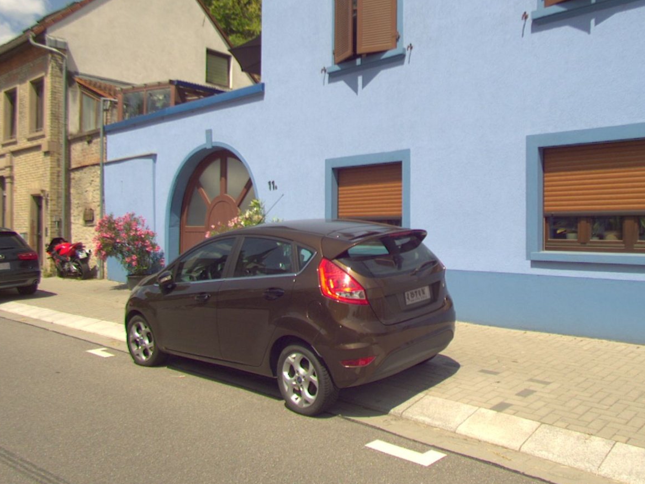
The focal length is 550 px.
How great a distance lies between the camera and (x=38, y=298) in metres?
12.1

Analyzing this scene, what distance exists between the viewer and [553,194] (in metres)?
6.54

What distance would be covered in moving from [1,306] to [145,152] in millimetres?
4522

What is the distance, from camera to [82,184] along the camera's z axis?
53.6ft

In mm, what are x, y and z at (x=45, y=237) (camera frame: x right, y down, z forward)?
(-8057, -169, 17038)

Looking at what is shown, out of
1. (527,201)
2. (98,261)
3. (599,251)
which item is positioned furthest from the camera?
(98,261)

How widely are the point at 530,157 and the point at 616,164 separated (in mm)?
990

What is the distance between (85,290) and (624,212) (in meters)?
11.7

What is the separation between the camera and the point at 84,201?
16.2m

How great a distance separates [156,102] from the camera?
1380 centimetres

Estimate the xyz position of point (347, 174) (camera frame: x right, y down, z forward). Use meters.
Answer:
(0.44, -1.10, 9.09)

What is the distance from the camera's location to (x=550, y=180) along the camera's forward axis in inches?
258

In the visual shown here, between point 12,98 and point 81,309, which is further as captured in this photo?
point 12,98

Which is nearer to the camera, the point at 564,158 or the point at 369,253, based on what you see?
the point at 369,253

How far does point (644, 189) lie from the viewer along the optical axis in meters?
5.81

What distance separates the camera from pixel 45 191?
668 inches

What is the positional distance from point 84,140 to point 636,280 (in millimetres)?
15090

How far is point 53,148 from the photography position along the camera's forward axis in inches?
665

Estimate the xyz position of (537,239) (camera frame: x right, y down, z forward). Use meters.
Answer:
(2.65, -0.03, 6.55)

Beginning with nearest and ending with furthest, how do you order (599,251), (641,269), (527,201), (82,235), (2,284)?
(641,269) < (599,251) < (527,201) < (2,284) < (82,235)

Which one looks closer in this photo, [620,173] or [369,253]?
[369,253]

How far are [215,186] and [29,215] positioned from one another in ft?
24.3

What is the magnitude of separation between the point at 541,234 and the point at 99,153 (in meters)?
12.8
